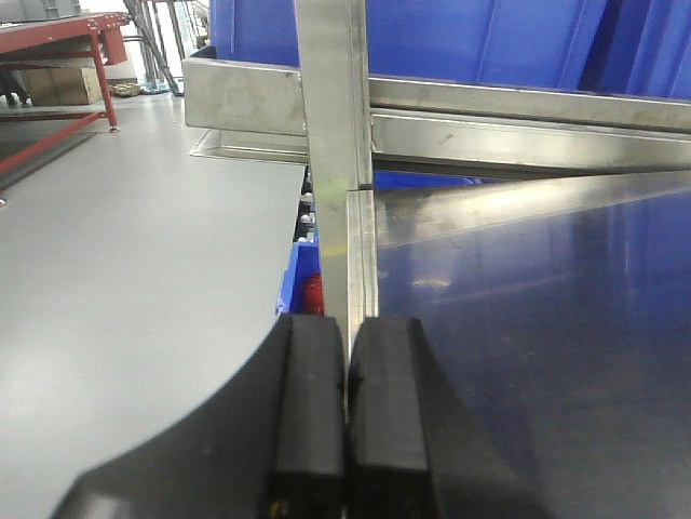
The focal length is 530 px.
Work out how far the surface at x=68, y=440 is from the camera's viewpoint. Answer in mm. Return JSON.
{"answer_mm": 1115}
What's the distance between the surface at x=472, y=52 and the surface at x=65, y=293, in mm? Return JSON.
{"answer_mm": 1475}
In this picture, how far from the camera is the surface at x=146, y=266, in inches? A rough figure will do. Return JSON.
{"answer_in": 70}
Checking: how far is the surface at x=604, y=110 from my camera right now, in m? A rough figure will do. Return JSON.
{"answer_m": 0.55}
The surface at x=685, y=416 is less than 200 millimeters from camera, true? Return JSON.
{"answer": false}
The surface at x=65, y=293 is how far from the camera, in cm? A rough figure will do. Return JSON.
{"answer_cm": 165}
